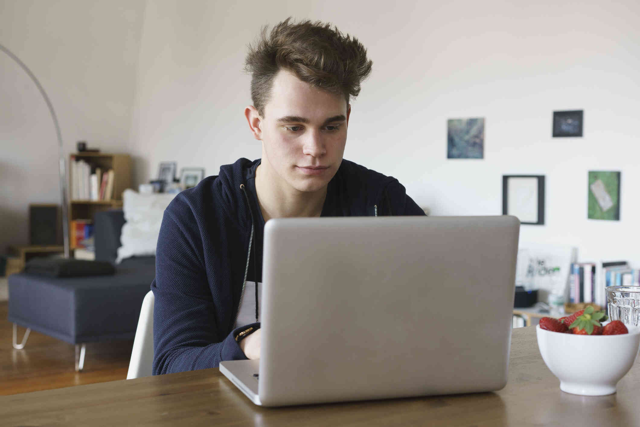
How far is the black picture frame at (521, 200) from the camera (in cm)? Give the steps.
Edges: (523, 175), (523, 224)
True size ≈ 25.4 cm
Apparent size = 224 - 175 = 49 px
Focal length ≈ 680 px
Depth = focal length × true size / apparent size = 680 × 25.4 / 49 = 352.5 cm
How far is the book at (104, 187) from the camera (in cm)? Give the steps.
Edges: (106, 172), (100, 200)
True size ≈ 25.8 cm
Apparent size = √((106 - 100)² + (200 - 172)²) = 29 px
Depth = focal length × true size / apparent size = 680 × 25.8 / 29 = 605.0 cm
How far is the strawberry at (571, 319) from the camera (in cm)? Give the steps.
Edges: (559, 320), (583, 309)
True size ≈ 3.6 cm
Apparent size = √((583 - 559)² + (320 - 309)²) = 26 px
Depth = focal length × true size / apparent size = 680 × 3.6 / 26 = 94.2 cm
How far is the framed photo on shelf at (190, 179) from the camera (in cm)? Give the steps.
Edges: (179, 175), (204, 175)
True size ≈ 20.5 cm
Apparent size = 204 - 179 = 25 px
Depth = focal length × true size / apparent size = 680 × 20.5 / 25 = 557.6 cm
